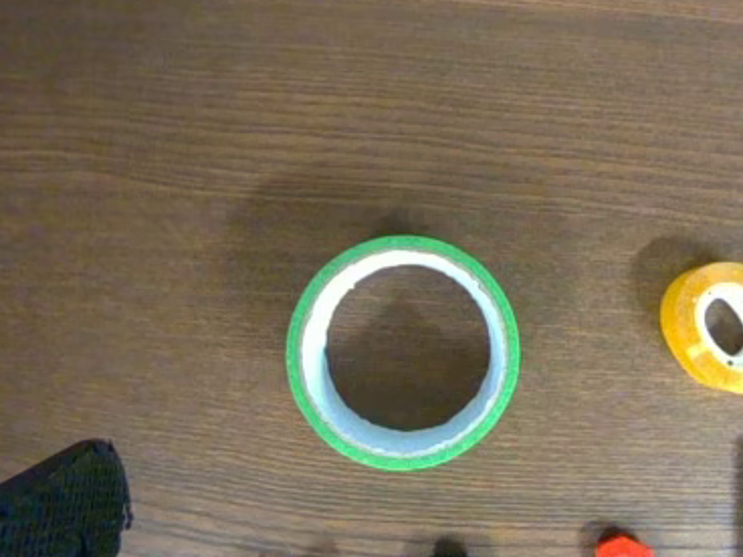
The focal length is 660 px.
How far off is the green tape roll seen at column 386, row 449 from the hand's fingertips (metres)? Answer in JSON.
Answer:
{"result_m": 0.163}
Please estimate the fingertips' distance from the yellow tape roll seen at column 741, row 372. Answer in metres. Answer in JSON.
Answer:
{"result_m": 0.231}
